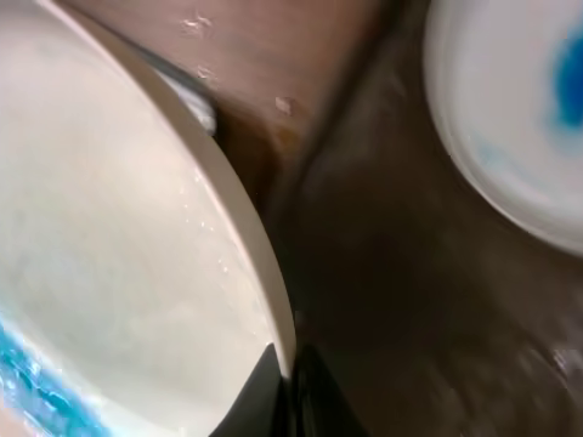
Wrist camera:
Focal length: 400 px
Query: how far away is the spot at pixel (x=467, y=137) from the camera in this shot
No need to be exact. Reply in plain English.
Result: It's roughly 210 mm from the lens.
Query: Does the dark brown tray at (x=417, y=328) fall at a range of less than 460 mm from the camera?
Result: Yes.
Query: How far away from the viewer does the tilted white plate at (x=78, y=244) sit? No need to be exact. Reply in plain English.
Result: Close to 115 mm.
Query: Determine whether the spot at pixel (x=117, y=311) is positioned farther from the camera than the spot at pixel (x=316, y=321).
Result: No.
